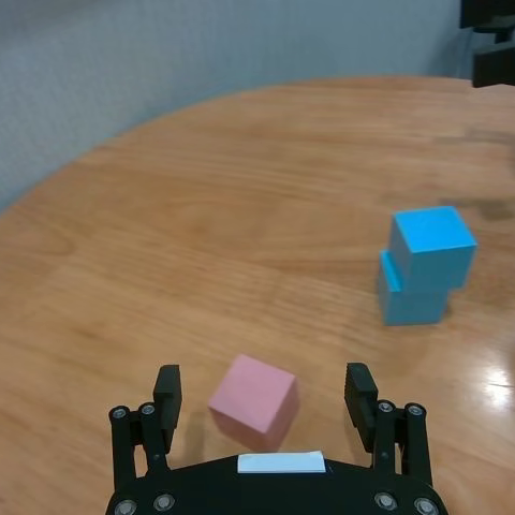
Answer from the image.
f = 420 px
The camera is 20.3 cm above the tabletop.
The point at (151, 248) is 0.0 cm above the tabletop.
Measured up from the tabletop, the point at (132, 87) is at 3.6 cm.
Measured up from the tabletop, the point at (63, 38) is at 10.5 cm.
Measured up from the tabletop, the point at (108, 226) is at 0.0 cm.
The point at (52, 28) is 11.6 cm above the tabletop.
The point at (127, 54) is 6.8 cm above the tabletop.
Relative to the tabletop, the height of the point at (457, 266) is 4.7 cm.
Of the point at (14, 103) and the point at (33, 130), the point at (14, 103) is higher.
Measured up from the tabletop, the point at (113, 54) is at 7.4 cm.
